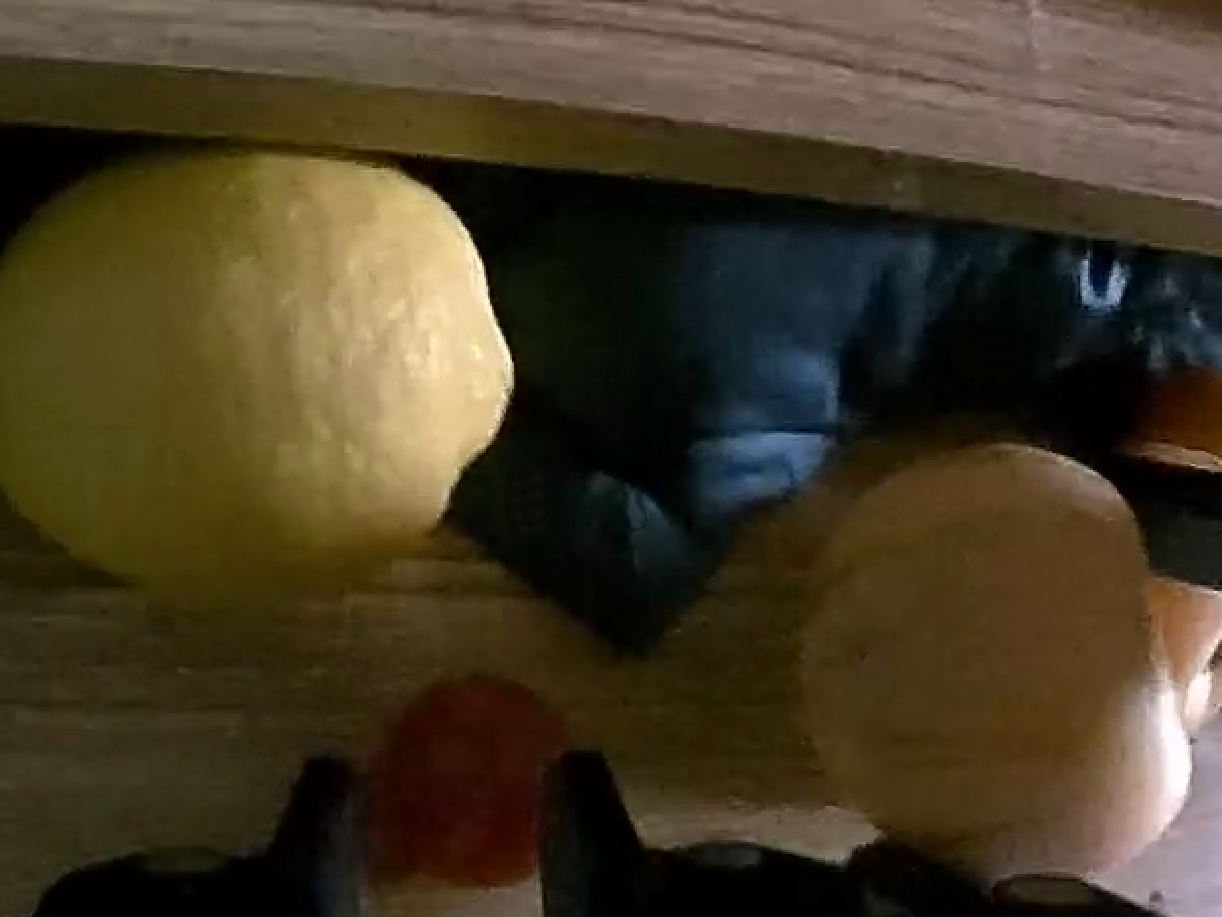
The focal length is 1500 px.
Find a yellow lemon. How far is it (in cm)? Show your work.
Position in the image: (235, 367)
Edges: (218, 148), (253, 602)
Size in pixels = √((253 - 218)² + (602 - 148)²) = 455 px
Physical size ≈ 5.1 cm
Distance = focal length × physical size / size in pixels = 1500 × 5.1 / 455 = 16.8 cm
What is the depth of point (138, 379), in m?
0.155
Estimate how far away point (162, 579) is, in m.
0.169
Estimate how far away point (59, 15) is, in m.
0.145
